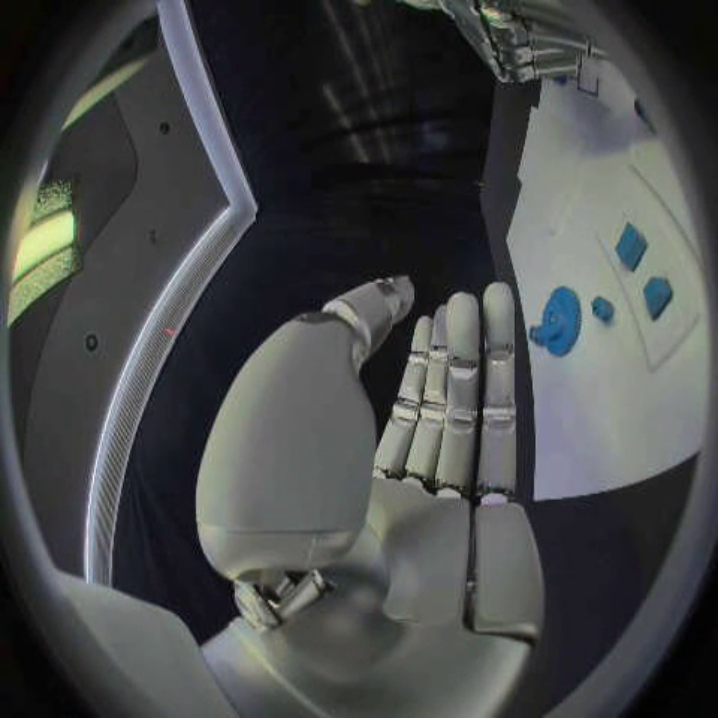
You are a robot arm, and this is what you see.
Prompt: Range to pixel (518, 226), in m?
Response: ~0.278 m

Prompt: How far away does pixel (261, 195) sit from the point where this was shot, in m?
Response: ~1.324 m

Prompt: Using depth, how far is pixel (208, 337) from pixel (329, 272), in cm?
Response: ~70.4 cm

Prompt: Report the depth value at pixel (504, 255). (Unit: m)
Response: ~0.361 m

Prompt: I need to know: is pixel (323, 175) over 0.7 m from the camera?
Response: yes

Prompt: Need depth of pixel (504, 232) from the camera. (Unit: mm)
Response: ~356 mm

